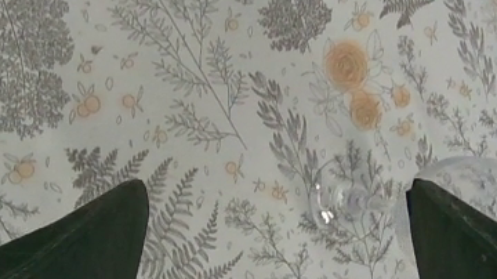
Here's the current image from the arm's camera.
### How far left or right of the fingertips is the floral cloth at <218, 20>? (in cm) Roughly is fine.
5 cm to the left

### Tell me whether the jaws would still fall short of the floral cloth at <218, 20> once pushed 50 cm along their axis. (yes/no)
No

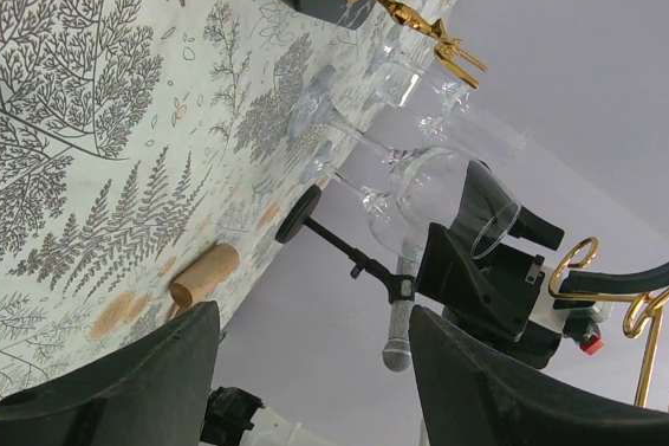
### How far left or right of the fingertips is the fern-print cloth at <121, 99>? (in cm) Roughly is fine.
7 cm to the left

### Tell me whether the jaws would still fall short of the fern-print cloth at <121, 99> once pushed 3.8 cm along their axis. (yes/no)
Yes

